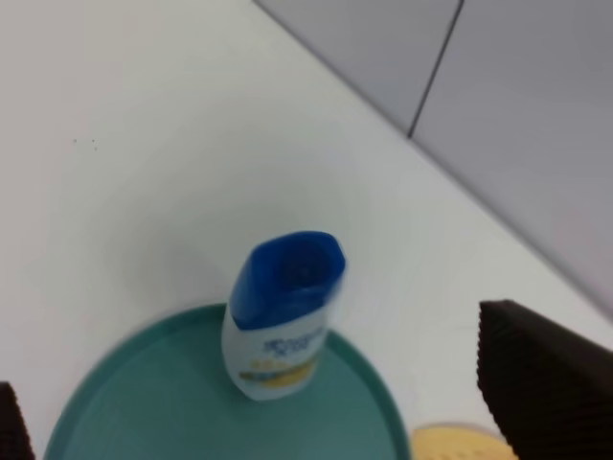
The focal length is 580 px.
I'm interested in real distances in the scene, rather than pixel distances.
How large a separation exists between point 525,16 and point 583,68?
0.176 ft

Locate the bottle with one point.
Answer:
[282,316]

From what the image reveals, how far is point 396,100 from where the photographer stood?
21.05 inches

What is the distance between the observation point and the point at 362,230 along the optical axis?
0.455 metres

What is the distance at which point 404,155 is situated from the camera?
1.647 feet

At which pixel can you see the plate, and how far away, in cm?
(143,402), 36.5 cm

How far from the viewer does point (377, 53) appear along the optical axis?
20.63 inches

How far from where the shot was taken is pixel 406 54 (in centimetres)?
49.7

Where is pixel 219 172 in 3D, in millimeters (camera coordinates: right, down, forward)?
(-68, -50, 470)

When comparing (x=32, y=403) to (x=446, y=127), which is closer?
(x=32, y=403)

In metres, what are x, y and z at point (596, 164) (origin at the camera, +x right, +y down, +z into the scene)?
(0.208, -0.049, 0.415)

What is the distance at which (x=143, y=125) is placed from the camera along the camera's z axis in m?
0.491

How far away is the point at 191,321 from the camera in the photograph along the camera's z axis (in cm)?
39.5

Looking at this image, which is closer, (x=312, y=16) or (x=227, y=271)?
(x=227, y=271)

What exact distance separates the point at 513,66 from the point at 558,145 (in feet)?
0.219

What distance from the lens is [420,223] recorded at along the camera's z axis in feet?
1.527

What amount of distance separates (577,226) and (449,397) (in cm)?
17.4

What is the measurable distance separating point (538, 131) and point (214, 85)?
27.7 cm
